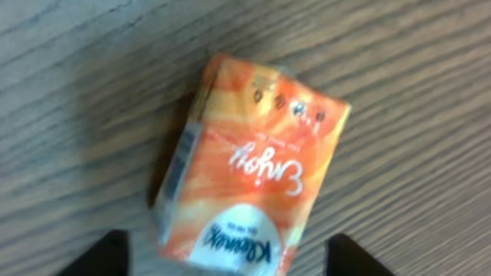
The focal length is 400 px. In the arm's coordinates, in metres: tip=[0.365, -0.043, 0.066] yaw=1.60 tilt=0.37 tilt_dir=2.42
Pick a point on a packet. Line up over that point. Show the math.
Packet: at (239, 189)
Where the gripper would land: (198, 183)
Offset right in the picture ≈ 0.015 m
Offset up in the picture ≈ -0.003 m
Picture right, in the arm's axes = (cos(yaw), sin(yaw)) = (cos(1.60), sin(1.60)) = (-0.029, 1.000)
Picture up, in the arm's axes = (-sin(yaw), cos(yaw)) = (-1.000, -0.029)
Move = offset right × picture right + offset up × picture up = 0.015 × (-0.029, 1.000) + (-0.003) × (-1.000, -0.029) = (0.003, 0.015) m
New position = tip + move = (0.365, -0.043) + (0.003, 0.015) = (0.368, -0.028) m
Distance to move = √(0.003² + 0.015²) = 0.015 m
Already lined up (within 0.02 m)? 0.015 < 0.02, so yes
